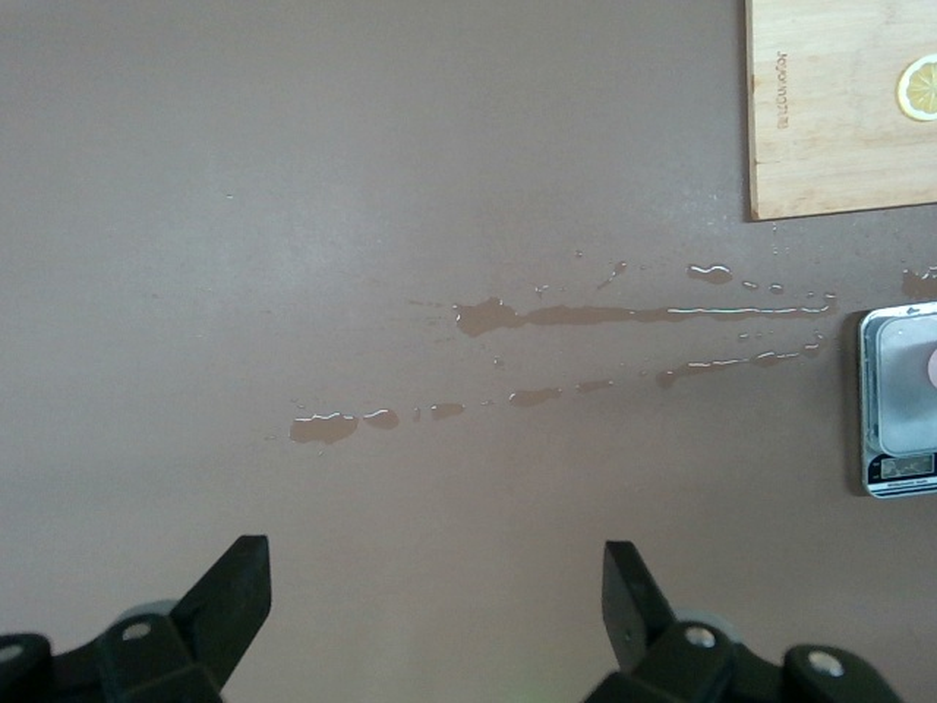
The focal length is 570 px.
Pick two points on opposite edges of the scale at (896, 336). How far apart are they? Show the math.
Physical span ≈ 20.2 cm
Edges: (897, 308), (897, 495)
Apparent span = 495 − 308 = 187 px
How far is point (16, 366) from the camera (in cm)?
60.5
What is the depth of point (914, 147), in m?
0.548
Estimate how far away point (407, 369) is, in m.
0.603
